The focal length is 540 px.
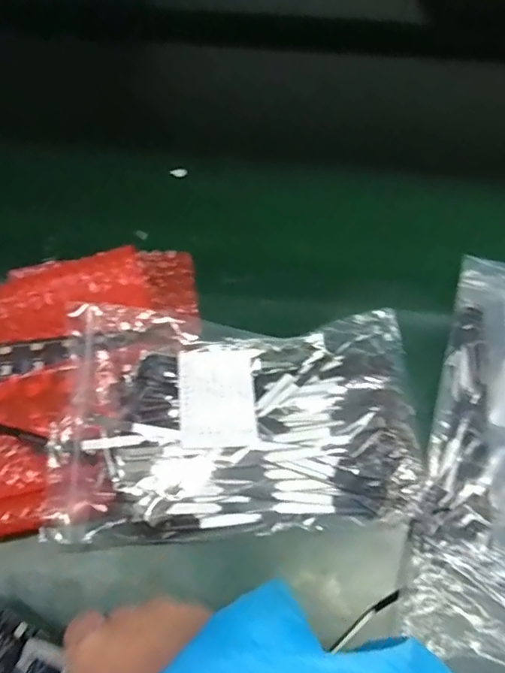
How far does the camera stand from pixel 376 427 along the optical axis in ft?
1.157

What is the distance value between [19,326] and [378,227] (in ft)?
1.217

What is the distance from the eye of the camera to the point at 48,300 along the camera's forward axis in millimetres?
392

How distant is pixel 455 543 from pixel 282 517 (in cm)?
10.4

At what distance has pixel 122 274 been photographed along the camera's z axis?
0.396 meters

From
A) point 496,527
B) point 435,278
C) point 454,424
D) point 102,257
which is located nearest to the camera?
point 496,527

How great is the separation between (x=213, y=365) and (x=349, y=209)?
28.7 centimetres

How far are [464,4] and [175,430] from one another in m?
0.587

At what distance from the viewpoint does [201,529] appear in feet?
1.099

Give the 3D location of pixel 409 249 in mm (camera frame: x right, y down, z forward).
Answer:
(164, -91, 565)

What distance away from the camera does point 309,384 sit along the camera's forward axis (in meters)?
0.385

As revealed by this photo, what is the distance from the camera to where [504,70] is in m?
0.569

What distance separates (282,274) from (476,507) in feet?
0.991

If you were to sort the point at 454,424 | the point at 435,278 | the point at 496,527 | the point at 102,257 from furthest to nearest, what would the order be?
1. the point at 435,278
2. the point at 102,257
3. the point at 454,424
4. the point at 496,527

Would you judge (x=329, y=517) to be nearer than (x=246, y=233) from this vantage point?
Yes

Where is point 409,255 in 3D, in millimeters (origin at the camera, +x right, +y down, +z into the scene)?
(163, -84, 563)

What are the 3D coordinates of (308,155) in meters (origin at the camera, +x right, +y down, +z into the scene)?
(0.061, -0.197, 0.586)

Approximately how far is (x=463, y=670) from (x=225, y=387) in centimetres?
21.2

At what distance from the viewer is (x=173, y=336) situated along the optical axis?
39.0 cm

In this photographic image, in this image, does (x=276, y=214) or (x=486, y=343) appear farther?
(x=276, y=214)

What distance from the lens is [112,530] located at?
0.328 metres

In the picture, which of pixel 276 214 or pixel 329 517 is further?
pixel 276 214

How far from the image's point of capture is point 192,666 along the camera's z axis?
0.186 meters
